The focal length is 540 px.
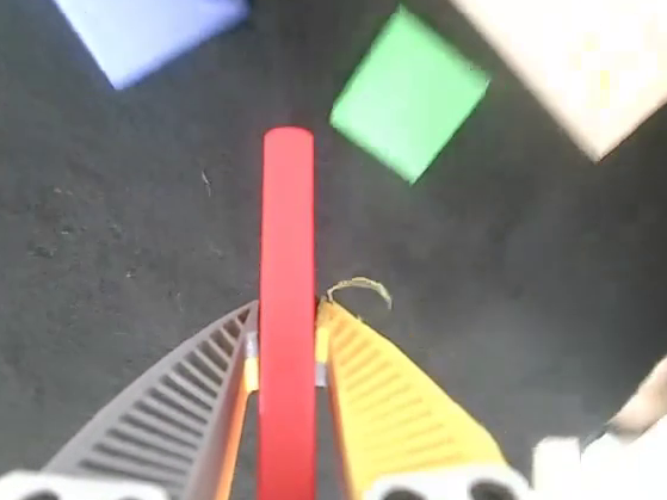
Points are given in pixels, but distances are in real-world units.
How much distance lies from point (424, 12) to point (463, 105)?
0.03 m

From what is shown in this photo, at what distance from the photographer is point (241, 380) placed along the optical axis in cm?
10.8

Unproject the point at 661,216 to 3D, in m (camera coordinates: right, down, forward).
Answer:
(0.117, -0.012, 0.202)

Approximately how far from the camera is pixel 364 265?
201 mm

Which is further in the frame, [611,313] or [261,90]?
[611,313]

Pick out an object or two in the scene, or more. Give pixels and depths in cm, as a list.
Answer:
- lavender triangle (129, 10): 15.0 cm
- flat green square (409, 92): 16.4 cm

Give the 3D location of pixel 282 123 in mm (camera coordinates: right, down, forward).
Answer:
(-17, -41, 173)

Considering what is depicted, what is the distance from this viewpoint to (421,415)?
0.09 meters

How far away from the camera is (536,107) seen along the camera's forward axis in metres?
0.18

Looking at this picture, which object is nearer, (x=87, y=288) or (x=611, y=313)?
(x=87, y=288)

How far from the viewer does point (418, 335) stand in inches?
8.54

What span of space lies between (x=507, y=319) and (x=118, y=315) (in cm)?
15.0

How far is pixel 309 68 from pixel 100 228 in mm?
91

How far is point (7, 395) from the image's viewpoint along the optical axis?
218 millimetres

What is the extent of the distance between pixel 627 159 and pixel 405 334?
0.325 ft

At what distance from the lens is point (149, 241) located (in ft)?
0.62

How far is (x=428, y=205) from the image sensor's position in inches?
7.53

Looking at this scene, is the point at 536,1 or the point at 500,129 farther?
the point at 500,129
